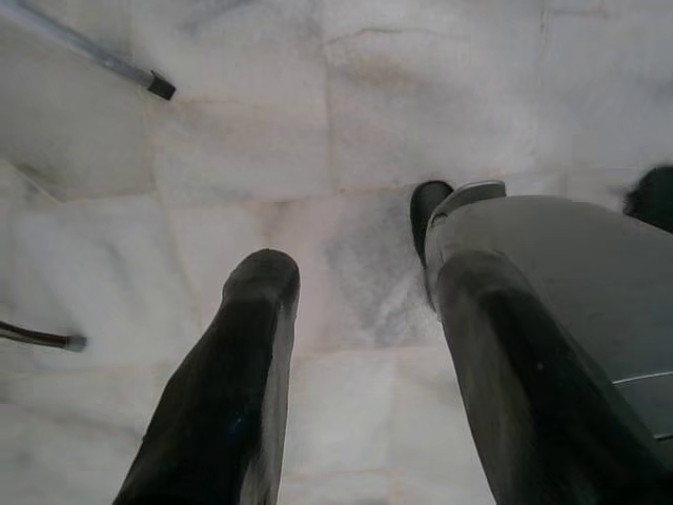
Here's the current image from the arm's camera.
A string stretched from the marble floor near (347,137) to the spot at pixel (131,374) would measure 541 millimeters.
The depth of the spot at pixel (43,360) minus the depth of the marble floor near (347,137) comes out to 183 millimeters.
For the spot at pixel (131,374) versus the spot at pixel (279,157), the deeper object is the spot at pixel (131,374).
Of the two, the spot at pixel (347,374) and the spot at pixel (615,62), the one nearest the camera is the spot at pixel (615,62).
